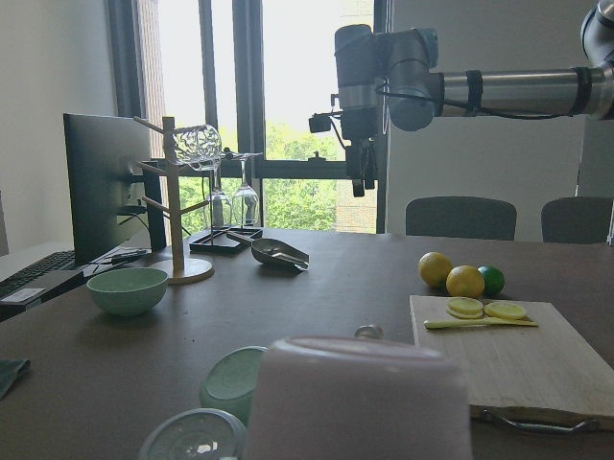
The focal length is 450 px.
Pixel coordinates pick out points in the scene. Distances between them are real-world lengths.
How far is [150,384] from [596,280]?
888 mm

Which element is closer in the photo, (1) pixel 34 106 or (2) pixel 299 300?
(2) pixel 299 300

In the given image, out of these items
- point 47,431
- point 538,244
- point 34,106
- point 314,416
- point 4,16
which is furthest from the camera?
point 34,106

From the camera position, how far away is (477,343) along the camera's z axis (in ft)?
2.109

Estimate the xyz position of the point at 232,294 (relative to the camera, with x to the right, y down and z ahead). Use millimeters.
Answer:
(-145, 120, 865)

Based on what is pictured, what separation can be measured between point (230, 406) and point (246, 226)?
1139 millimetres

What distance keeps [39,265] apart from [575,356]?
1.361 m

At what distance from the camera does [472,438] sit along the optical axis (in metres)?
0.457

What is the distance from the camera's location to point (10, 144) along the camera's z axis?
2.181m

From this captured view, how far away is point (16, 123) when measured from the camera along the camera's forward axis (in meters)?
2.217

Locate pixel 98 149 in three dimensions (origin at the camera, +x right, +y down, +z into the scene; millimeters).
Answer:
(-475, -188, 1013)

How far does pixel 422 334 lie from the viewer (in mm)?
670

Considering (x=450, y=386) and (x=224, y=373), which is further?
(x=224, y=373)

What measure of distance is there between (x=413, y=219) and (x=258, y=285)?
1.164 meters

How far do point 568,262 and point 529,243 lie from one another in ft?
0.557

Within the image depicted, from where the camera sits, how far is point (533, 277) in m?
0.954

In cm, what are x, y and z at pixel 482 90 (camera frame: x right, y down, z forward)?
(30.0, -24.5, 76.7)

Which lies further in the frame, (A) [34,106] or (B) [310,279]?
(A) [34,106]

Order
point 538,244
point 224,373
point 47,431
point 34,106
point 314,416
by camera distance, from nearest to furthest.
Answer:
1. point 314,416
2. point 224,373
3. point 47,431
4. point 538,244
5. point 34,106

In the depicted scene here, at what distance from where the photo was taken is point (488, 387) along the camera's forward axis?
530mm

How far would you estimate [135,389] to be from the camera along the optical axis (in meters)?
0.549

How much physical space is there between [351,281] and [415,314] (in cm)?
21.2

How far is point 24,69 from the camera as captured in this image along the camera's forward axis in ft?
7.400
